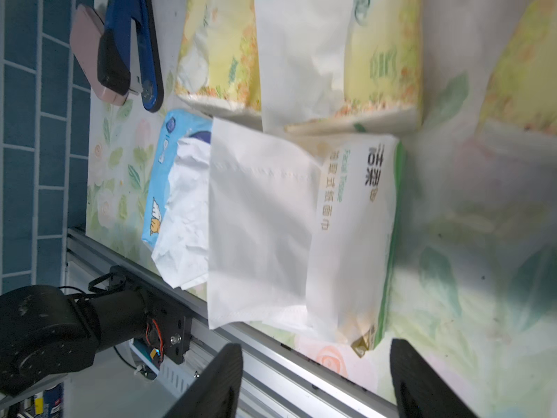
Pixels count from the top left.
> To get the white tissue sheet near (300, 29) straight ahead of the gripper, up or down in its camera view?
up
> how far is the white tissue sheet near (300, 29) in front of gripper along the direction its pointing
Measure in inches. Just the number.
4.8
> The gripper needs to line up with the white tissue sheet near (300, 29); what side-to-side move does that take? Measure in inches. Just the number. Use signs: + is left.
0.3
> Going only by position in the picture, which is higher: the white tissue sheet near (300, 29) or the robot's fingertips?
the white tissue sheet near (300, 29)
